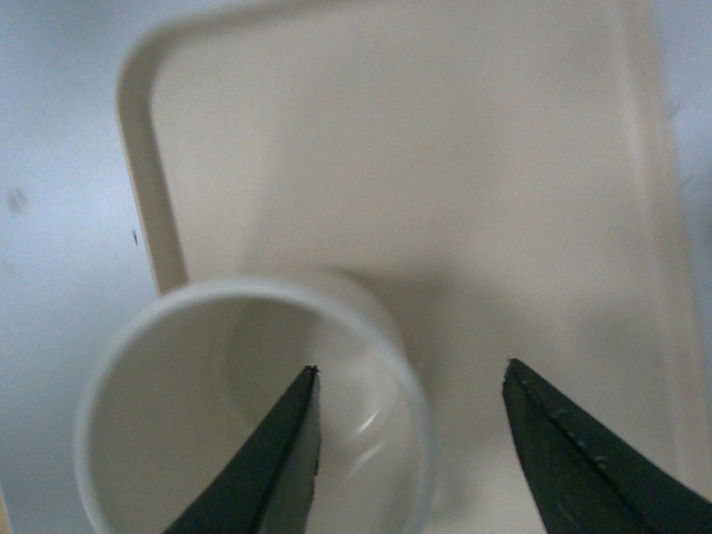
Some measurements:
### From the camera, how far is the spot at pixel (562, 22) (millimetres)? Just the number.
189

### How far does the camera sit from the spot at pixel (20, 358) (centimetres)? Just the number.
20.7

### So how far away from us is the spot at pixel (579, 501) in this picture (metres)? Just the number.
0.075

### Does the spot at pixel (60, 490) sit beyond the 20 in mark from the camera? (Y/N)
N

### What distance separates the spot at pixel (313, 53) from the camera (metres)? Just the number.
0.194

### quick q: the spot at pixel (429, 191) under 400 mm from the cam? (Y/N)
Y

